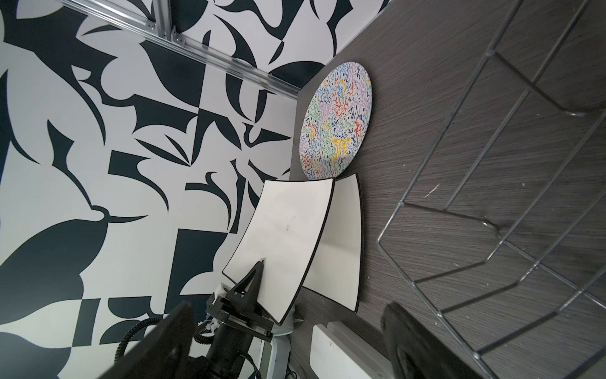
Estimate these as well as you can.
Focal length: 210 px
Q1. i need the depth for point column 304, row 230
A1. 36.5 cm.

Q2. At what distance from the camera does point column 143, row 271 appear?
A2. 53.9 cm.

Q3. How far back from the lens is point column 340, row 40?
A3. 52.7 cm.

Q4. Please tell me the depth of point column 440, row 90 as seen from the camera.
A4. 28.7 cm.

Q5. What's the depth to point column 489, row 216?
A5. 22.2 cm.

Q6. depth of point column 52, row 227
A6. 46.5 cm.

Q7. In this picture, how far from the camera is point column 42, row 233?
A7. 45.8 cm.

